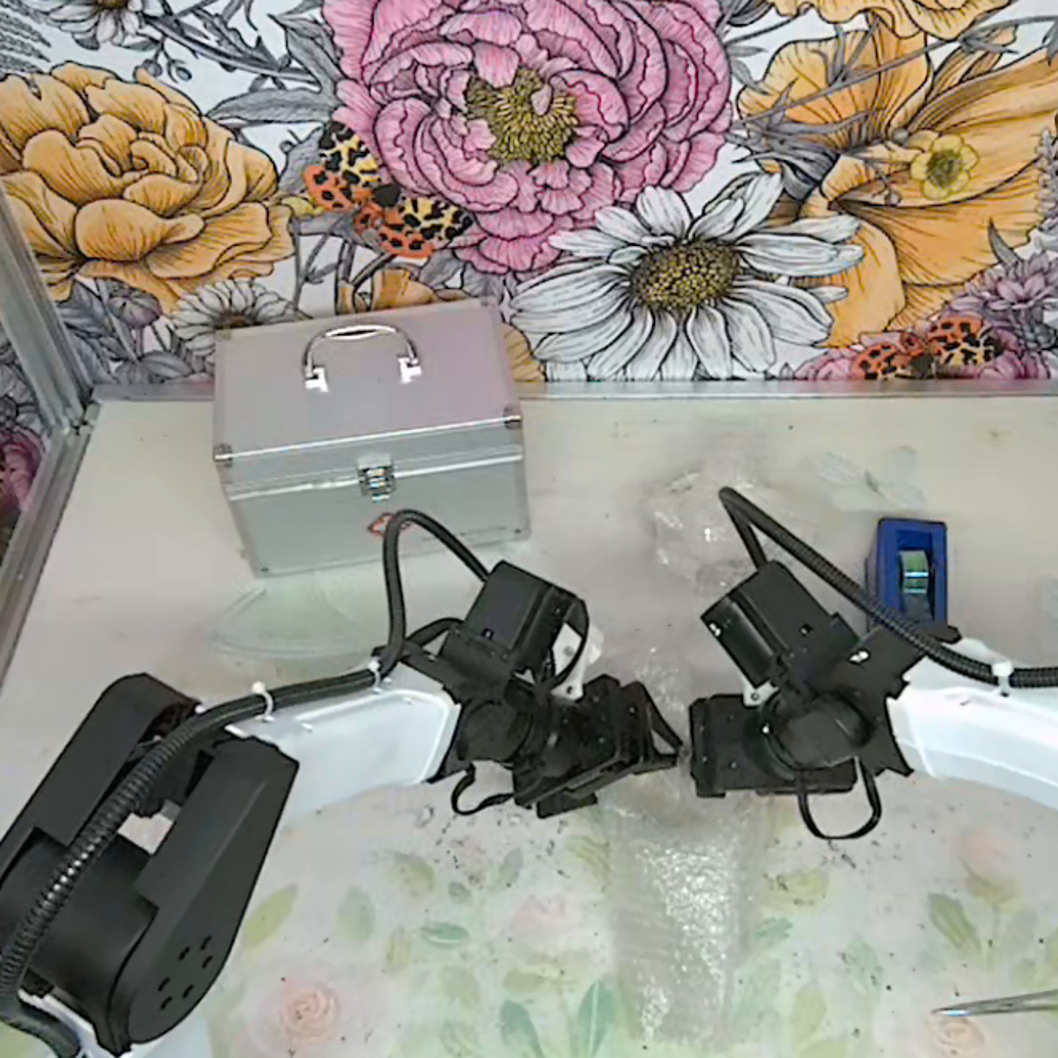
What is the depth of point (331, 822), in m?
0.94
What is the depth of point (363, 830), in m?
0.94
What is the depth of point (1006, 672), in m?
0.59
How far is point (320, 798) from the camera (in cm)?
59.2
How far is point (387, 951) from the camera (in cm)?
87.5
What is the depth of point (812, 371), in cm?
127.5
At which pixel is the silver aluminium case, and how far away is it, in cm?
(325, 430), 99.8 cm
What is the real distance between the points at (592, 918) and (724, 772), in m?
0.18
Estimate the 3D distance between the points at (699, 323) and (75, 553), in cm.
62.9
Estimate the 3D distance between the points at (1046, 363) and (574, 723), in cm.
71.3
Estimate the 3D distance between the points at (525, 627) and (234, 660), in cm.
37.2
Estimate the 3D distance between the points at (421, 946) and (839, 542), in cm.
52.3
